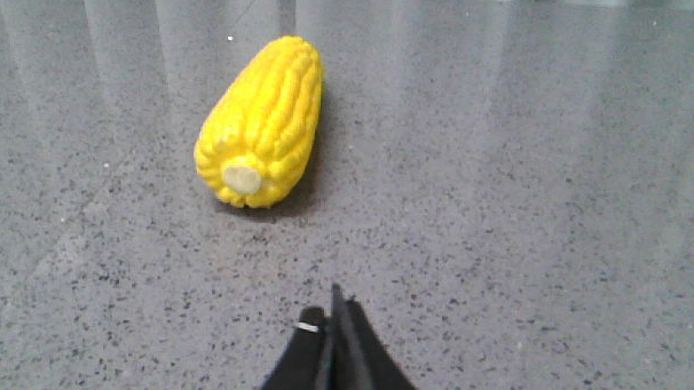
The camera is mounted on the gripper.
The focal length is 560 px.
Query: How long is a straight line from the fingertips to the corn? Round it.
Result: around 6 inches
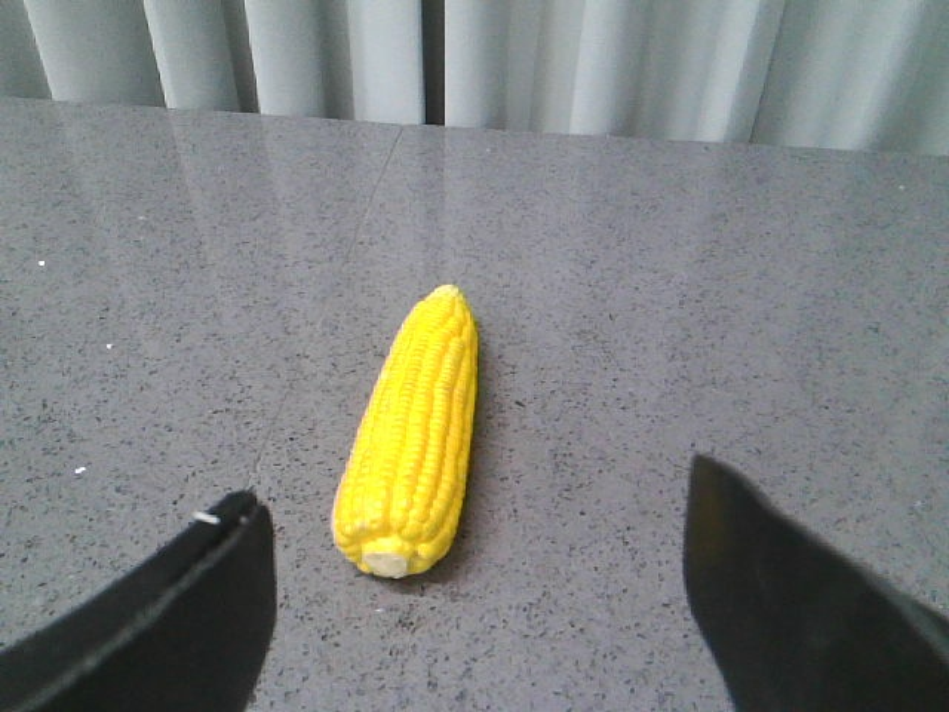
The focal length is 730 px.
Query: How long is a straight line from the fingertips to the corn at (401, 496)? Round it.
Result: around 7 inches
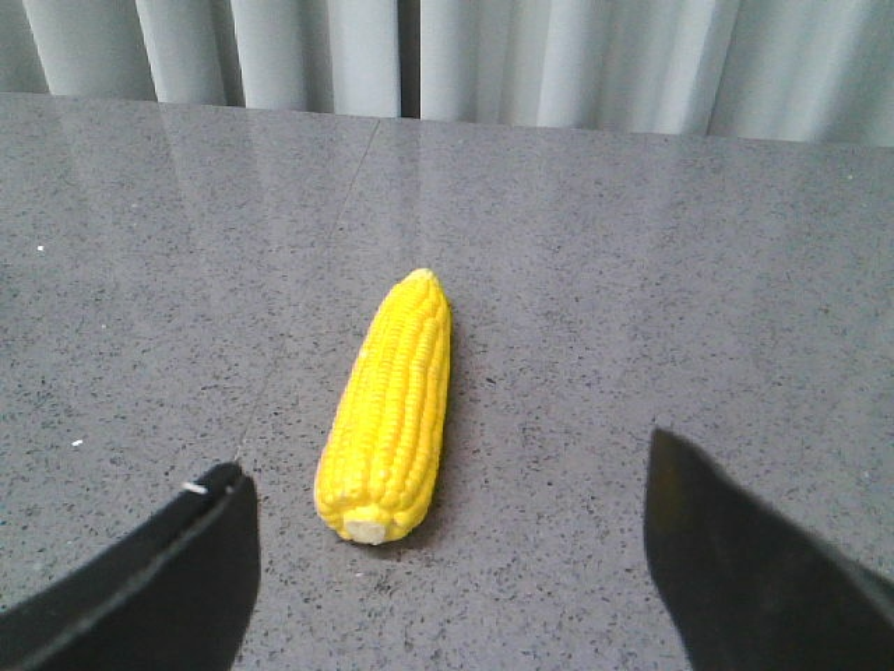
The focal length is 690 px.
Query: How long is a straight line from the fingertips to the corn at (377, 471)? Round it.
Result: around 7 inches
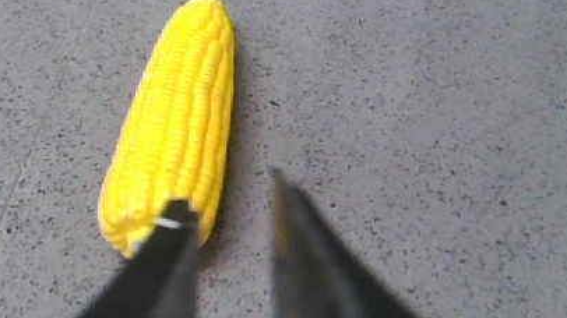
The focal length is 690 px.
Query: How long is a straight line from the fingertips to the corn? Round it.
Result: around 7 inches
